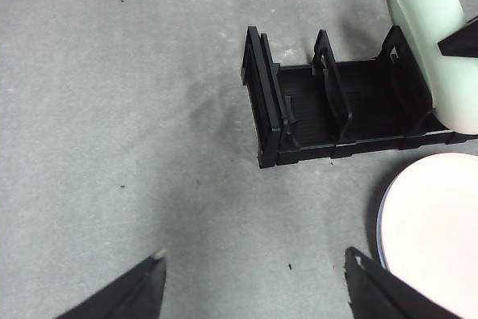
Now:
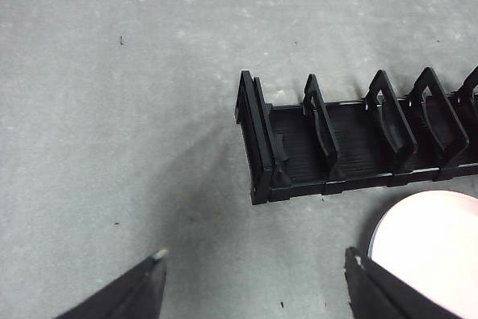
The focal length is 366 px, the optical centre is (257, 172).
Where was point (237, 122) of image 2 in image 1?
[244, 83]
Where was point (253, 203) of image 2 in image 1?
[261, 166]
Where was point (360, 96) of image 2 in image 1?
[372, 55]
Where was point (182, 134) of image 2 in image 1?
[187, 96]
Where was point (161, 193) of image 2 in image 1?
[167, 156]
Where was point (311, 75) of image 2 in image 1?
[321, 31]
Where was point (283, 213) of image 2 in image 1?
[291, 177]
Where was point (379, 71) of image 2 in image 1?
[393, 27]
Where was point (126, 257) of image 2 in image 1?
[133, 219]
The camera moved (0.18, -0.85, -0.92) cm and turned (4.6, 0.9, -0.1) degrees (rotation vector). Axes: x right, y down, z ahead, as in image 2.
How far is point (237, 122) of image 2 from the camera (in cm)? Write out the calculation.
In image 1: (244, 83)
Lens distortion: small
With the camera's turn undone = (244, 83) rotated by (-4.6, -0.9, 0.1) degrees = (239, 114)
Shift in y = 114 − 122 = -8 px, too small to triangulate
Depth by eye ≈ 44.0 cm
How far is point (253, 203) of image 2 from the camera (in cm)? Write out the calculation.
In image 1: (261, 166)
Lens distortion: small
With the camera's turn undone = (261, 166) rotated by (-4.6, -0.9, 0.1) degrees = (255, 195)
Shift in y = 195 − 203 = -8 px, too small to triangulate
Depth by eye ≈ 39.2 cm
